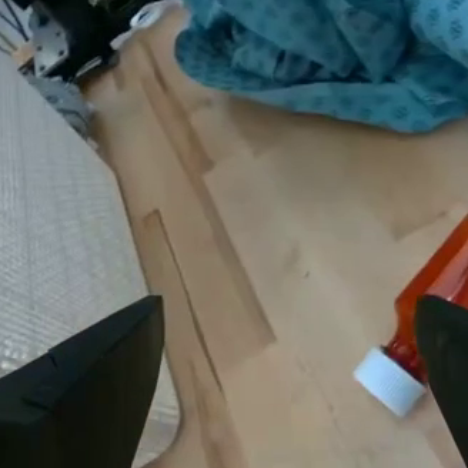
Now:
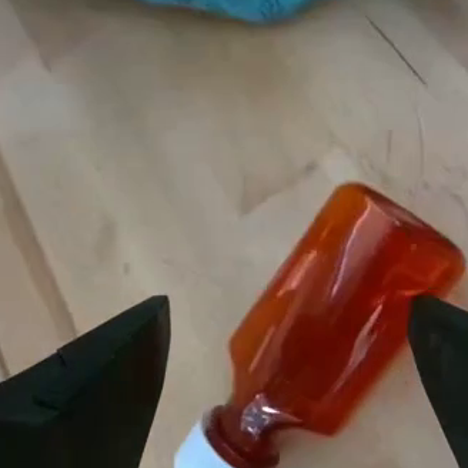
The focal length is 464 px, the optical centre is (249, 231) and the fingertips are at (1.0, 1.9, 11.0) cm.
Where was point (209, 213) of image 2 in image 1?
[370, 240]
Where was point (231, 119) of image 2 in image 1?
[388, 187]
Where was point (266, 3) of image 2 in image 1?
[416, 123]
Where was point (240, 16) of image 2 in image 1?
[398, 129]
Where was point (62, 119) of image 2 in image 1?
[264, 185]
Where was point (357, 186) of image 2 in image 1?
out of view
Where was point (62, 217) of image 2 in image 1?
[259, 244]
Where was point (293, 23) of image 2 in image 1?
[429, 135]
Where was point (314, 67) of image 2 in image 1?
[443, 159]
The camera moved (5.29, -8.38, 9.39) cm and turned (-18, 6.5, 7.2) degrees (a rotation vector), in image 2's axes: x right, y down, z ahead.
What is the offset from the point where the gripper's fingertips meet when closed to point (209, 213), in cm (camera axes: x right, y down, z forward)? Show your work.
Match in image 1: (370, 240)
Lens distortion: small
Corrected for the turn = (370, 240) rotated by (18, -6.5, -7.2) degrees = (310, 79)
Parallax in y = 79 - 213 = -134 px
Pixels from centre = 79 - 231 = -152 px
Depth = (focal length * move down - pixels from centre * move ahead) / parallax = (464 * (-8.38) - (-152) * 9.39) / (-134) = (-3888.32 - (-1427.28)) / (-134) = -2461.04 / (-134) = 18.4 cm
Right of the camera = (x - centre x) * depth / focal length = (209 - 249) * 18.4 / 464 = -1.6 cm
Down from the camera = (y - centre y) * depth / focal length = (213 - 231) * 18.4 / 464 = -0.7 cm
Offset = (right, down, depth) - fingertips = (-1.6, -0.7, 18.4) - (1.0, 1.9, 11.0) = (-2.6, -2.6, 7.4) cm
Between the fingers? no
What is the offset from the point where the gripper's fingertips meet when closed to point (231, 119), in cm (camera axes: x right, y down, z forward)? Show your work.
Match in image 1: (388, 187)
Lens distortion: small
Corrected for the turn = (388, 187) rotated by (18, -6.5, -7.2) degrees = (325, 18)
Parallax in y = 18 - 119 = -101 px
Pixels from centre = 18 - 231 = -213 px
Depth = (focal length * move down - pixels from centre * move ahead) / parallax = (464 * (-8.38) - (-213) * 9.39) / (-101) = (-3888.32 - (-2000.07)) / (-101) = -1888.25 / (-101) = 18.7 cm
Right of the camera = (x - centre x) * depth / focal length = (231 - 249) * 18.7 / 464 = -0.7 cm
Down from the camera = (y - centre y) * depth / focal length = (119 - 231) * 18.7 / 464 = -4.5 cm
Offset = (right, down, depth) - fingertips = (-0.7, -4.5, 18.7) - (1.0, 1.9, 11.0) = (-1.7, -6.4, 7.7) cm
Between the fingers? no
